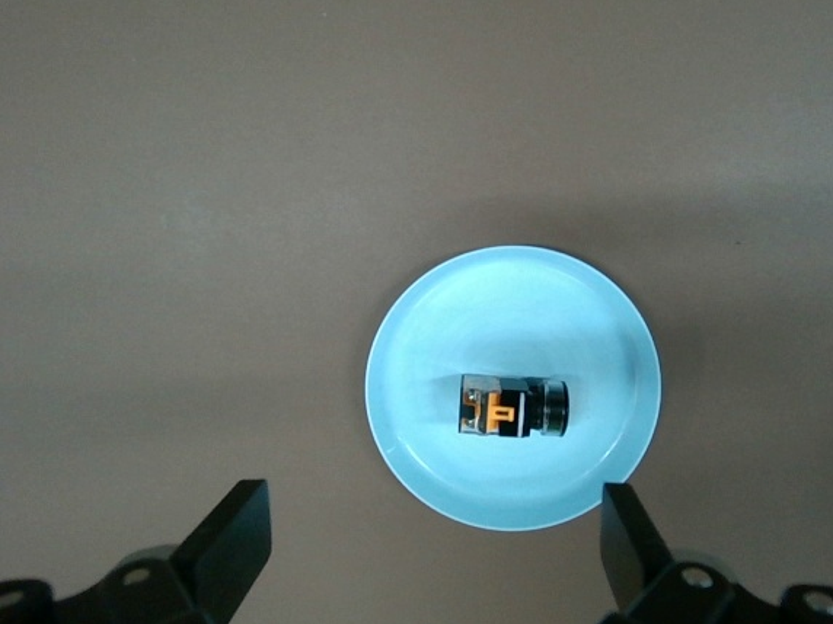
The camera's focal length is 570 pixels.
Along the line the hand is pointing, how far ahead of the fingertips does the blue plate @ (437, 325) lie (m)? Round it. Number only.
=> 0.20
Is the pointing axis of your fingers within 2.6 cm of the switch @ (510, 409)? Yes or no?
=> no
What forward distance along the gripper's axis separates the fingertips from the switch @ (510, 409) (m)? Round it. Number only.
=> 0.17
